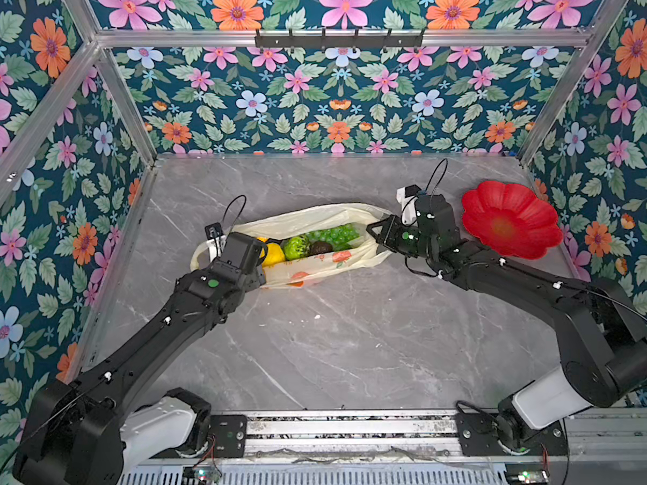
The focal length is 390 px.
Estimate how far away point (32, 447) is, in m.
0.41
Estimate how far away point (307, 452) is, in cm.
74.5
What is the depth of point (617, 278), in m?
0.91
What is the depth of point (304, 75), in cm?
105.7
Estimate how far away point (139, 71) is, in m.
1.04
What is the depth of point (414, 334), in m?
0.89
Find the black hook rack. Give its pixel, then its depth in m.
(324, 41), 0.935 m
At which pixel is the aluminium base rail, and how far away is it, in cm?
(408, 454), 73.7 cm
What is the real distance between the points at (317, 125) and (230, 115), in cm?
25.9
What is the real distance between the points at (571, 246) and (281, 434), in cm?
87.6
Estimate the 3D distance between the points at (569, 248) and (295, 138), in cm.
83.5
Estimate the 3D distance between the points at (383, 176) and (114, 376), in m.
0.89
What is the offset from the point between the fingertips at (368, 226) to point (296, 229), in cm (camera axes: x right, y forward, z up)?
-16.3, 0.3, -0.8
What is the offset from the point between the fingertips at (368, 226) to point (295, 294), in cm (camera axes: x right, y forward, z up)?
-16.8, 5.2, -17.0
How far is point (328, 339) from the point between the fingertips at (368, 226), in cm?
26.9
